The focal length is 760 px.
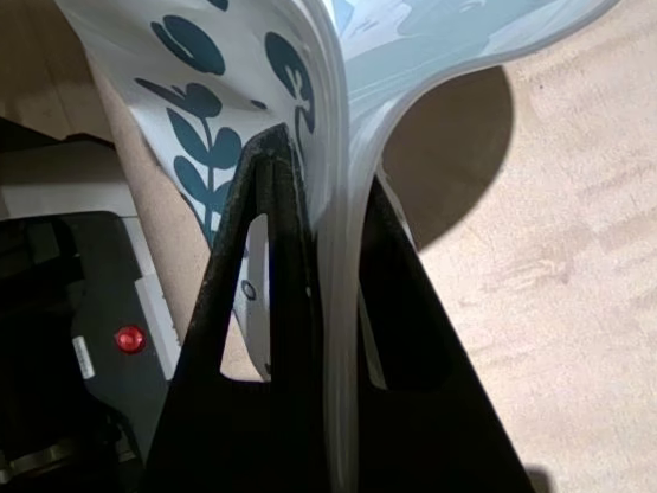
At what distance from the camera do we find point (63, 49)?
1.04 metres

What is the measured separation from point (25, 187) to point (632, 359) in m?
0.67

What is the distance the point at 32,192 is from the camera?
30.13 inches

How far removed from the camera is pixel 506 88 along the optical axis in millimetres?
246

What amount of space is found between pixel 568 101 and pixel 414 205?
58mm

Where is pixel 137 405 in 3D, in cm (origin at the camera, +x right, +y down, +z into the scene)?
(-18.6, 15.3, 74.3)

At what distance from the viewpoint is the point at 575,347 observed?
23.5 centimetres

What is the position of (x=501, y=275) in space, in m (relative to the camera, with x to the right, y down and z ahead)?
(0.051, 0.008, 0.238)

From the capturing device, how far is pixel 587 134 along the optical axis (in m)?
0.24

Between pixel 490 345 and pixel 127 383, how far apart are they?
1.881 ft

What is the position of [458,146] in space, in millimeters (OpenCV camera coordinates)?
(40, -32, 243)

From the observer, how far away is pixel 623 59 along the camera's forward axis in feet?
0.81

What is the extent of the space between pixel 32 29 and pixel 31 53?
3.8 cm

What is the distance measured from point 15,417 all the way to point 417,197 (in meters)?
0.67

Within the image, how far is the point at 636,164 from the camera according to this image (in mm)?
242

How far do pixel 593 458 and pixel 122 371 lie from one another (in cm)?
58.7

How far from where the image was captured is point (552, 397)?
233 mm

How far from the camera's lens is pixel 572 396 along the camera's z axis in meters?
0.23
